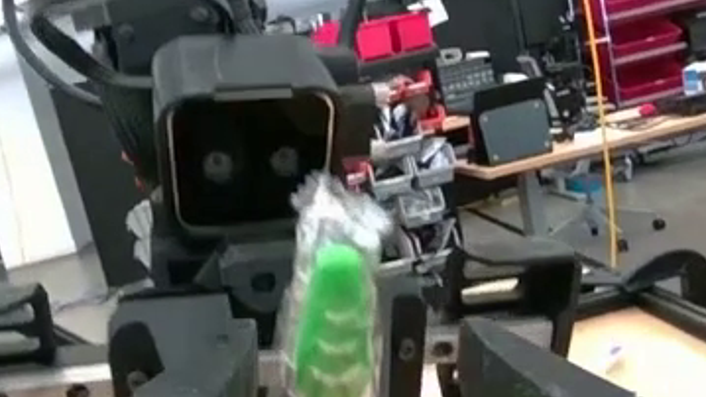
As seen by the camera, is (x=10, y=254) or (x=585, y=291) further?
(x=10, y=254)

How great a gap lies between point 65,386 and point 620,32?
17.236 ft

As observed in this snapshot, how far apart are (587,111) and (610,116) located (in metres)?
0.095

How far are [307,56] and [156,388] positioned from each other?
0.124m

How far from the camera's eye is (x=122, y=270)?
4.311 metres

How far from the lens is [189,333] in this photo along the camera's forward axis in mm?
144

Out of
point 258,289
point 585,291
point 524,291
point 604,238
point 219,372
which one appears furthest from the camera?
point 604,238

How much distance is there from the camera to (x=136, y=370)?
0.144 m

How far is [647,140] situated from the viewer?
2.343 meters

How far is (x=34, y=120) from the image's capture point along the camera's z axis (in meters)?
4.631

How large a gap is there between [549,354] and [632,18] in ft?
17.240

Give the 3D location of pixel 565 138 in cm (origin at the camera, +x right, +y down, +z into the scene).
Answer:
(76.9, -21.5, 243.6)

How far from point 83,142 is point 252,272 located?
14.704 ft

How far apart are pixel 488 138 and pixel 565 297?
2167 millimetres

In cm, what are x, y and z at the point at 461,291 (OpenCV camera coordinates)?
(3.1, 2.8, 19.1)

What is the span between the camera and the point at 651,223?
3914 millimetres

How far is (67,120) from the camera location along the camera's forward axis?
4.234 m

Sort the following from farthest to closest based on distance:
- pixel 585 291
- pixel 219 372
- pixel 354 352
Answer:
pixel 585 291
pixel 354 352
pixel 219 372

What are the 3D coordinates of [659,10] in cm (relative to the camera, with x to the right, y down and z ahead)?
(211.1, -129.3, 471.2)

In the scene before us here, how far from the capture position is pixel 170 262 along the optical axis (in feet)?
0.575

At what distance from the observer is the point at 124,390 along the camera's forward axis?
0.145m

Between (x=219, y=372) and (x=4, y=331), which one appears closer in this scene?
(x=219, y=372)

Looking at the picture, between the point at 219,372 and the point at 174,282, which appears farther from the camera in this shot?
the point at 174,282
